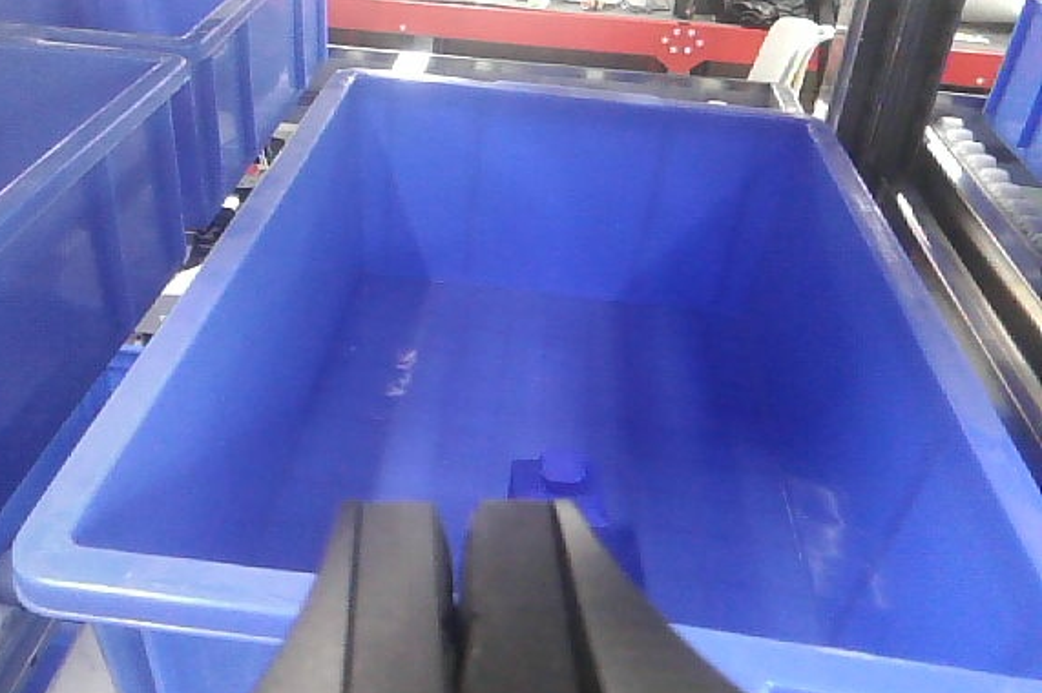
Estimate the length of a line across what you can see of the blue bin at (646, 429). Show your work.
Real size ≈ 35.4 cm
Endpoints: (94, 426), (1007, 431)
Size in the image = √((1007 - 94)² + (431 - 426)²) = 913 px
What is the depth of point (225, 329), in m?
0.42
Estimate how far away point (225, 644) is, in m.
0.31
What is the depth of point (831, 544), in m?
0.47
